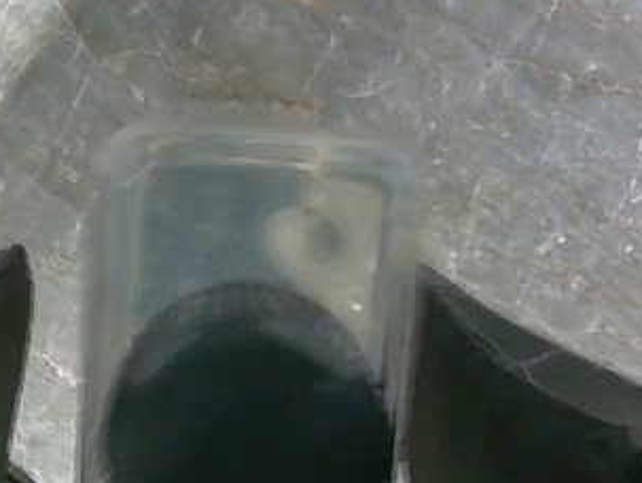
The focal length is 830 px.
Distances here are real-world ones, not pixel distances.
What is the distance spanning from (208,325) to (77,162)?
181 millimetres

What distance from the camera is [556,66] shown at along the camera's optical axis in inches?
10.89

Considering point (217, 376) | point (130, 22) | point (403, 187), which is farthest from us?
point (403, 187)

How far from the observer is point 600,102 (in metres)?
0.281

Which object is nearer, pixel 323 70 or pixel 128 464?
pixel 128 464

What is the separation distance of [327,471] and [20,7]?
207mm

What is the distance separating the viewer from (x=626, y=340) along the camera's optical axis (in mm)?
296

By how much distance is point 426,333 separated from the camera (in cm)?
12.2

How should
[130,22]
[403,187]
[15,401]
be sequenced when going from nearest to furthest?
[15,401]
[130,22]
[403,187]

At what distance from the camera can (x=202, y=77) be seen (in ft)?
0.860

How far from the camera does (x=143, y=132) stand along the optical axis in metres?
0.262

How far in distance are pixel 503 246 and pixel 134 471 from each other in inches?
8.16

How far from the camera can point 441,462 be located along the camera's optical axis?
0.117 metres

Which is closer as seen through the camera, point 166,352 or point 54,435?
point 166,352

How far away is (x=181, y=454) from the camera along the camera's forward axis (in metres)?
0.094

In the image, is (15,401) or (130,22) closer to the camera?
(15,401)

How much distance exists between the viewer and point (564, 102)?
0.915 feet

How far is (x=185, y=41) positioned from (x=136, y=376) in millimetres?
182

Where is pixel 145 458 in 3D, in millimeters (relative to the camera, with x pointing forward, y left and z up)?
(95, 20, -25)

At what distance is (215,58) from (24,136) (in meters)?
0.067

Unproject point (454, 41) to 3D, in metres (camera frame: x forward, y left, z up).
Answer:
(0.271, -0.042, 0.065)

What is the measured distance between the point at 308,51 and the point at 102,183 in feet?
0.260

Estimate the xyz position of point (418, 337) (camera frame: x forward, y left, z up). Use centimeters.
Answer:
(12.6, -1.4, -1.4)
